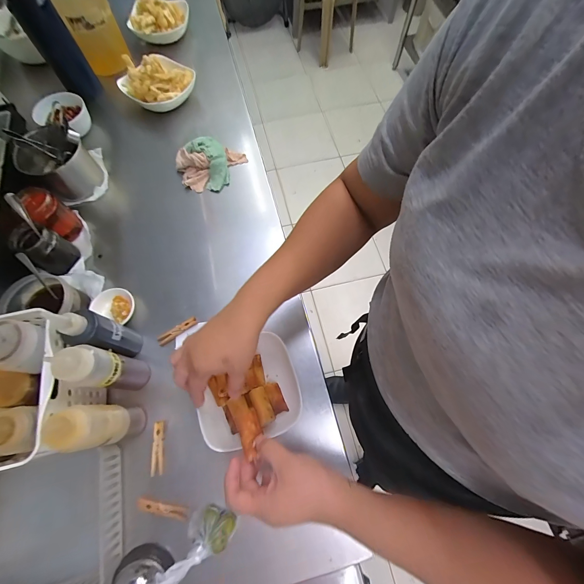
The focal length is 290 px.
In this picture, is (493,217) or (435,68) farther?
(435,68)

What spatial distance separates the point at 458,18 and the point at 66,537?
2.286ft

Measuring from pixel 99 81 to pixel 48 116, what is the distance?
19.5cm

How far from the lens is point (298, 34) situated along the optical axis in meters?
2.061

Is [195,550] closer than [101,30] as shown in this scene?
Yes

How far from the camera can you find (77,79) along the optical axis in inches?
26.98

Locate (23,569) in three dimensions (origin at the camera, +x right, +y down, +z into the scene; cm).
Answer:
(-35.6, 36.9, 38.2)

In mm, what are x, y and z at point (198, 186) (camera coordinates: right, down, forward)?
(-197, -222, 602)

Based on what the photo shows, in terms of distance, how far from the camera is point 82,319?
370mm

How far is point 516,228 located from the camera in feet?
0.553

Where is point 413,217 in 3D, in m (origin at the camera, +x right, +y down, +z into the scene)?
(0.090, -0.055, 0.213)

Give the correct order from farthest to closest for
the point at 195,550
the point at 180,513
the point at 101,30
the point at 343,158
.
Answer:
the point at 343,158 > the point at 101,30 > the point at 180,513 > the point at 195,550

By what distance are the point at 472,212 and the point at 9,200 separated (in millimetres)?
616

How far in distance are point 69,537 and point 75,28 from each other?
3.153ft

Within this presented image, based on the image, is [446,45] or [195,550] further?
[195,550]

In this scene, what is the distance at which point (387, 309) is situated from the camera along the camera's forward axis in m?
0.325

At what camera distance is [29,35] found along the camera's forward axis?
1.954 feet

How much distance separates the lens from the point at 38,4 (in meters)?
0.558

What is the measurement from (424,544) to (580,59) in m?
0.359

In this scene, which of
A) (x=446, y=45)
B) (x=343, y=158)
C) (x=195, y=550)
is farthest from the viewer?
(x=343, y=158)

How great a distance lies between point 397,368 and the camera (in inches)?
11.72

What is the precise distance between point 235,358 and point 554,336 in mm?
276

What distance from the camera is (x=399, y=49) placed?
194.1 cm
